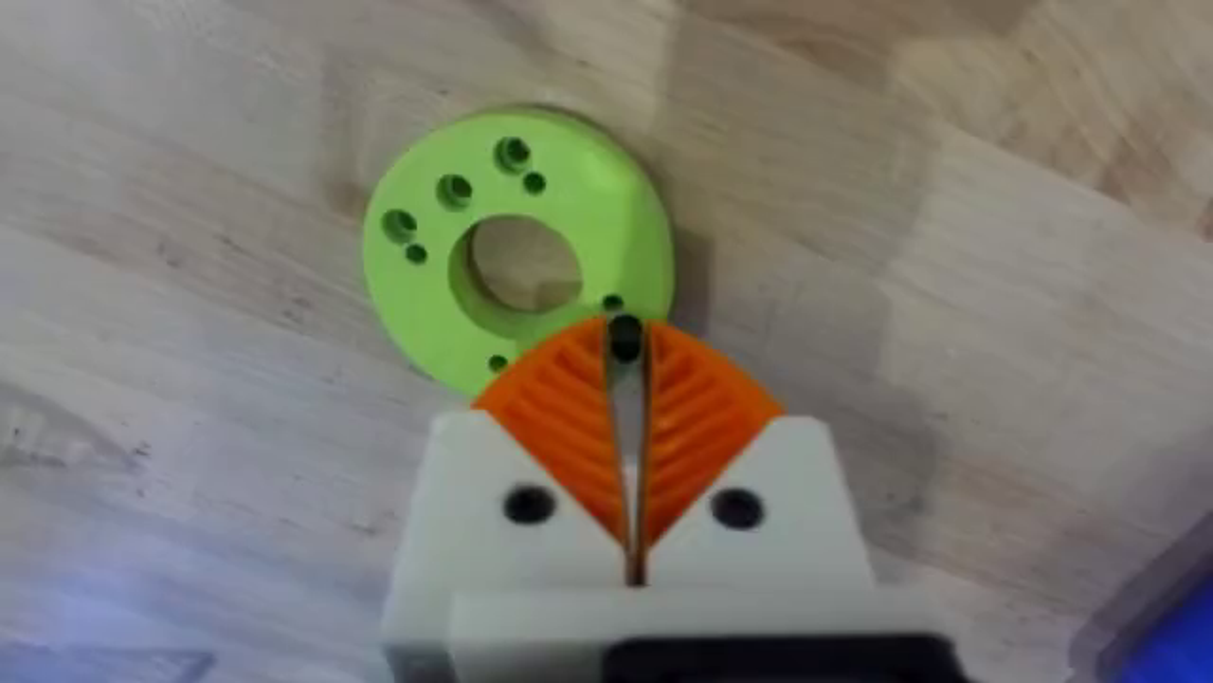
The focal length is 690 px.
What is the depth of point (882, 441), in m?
0.240
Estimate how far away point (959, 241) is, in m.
0.211
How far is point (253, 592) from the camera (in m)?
0.287
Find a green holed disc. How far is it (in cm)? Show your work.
Pixel: (516, 162)
Endpoints: (372, 295), (650, 183)
Size in the image = √((650 - 372)² + (295 - 183)²) = 300 px
Physical size ≈ 8.8 cm
Distance from the camera = focal length · physical size / size in the image = 690 · 8.8 / 300 = 20.2 cm
